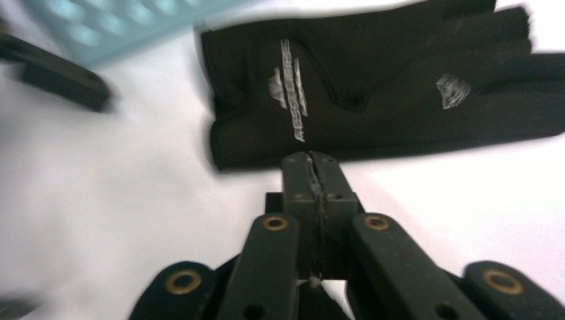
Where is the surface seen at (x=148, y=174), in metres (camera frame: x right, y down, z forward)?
(-0.064, 0.007, 0.138)

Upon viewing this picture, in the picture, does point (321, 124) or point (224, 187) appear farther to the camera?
point (224, 187)

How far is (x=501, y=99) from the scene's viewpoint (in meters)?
0.125

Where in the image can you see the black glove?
(373,87)

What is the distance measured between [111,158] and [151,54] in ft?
0.216

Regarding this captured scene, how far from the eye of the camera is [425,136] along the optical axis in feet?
0.396

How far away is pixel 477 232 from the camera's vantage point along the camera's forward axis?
0.432ft

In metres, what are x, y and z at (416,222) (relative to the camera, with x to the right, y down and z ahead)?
(0.060, 0.028, 0.130)

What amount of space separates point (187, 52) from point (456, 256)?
171 mm

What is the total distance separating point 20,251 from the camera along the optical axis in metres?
0.122

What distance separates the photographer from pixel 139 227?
128 mm

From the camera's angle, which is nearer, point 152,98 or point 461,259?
point 461,259

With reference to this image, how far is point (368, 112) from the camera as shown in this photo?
114mm

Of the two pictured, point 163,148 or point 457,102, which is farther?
point 163,148

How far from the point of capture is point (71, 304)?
0.115m

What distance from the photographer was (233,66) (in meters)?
0.135

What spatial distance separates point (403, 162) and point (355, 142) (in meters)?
0.034

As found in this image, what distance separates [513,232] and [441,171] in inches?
1.66
